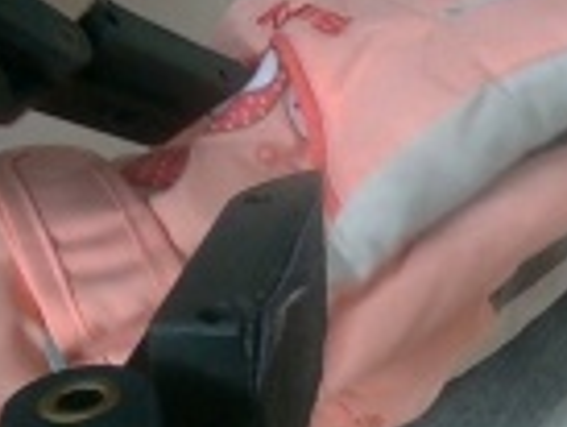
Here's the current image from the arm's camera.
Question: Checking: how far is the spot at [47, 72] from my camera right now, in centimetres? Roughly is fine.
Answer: 14 cm.

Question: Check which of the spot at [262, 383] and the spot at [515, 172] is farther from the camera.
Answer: The spot at [515, 172].

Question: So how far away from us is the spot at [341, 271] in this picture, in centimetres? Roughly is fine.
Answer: 16 cm.

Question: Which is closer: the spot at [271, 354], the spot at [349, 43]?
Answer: The spot at [271, 354].

